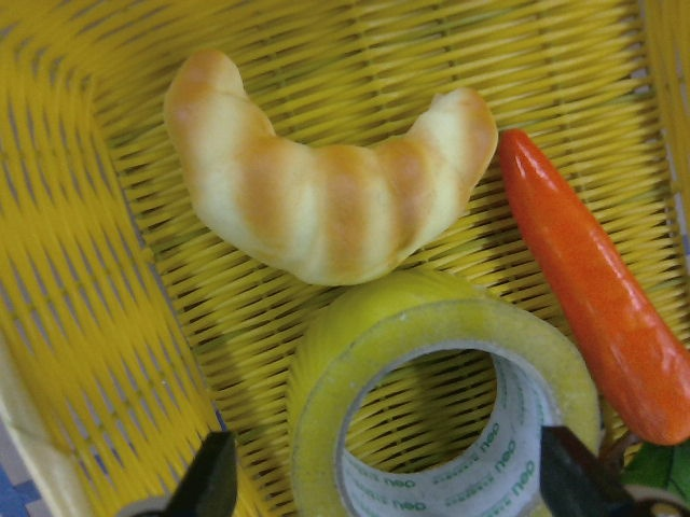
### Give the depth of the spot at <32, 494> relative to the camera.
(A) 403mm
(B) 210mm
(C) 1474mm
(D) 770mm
B

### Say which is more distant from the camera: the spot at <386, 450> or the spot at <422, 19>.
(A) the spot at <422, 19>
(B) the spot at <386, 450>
B

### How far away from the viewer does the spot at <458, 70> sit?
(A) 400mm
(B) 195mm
B

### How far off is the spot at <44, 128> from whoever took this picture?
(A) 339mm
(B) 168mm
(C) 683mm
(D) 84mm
B

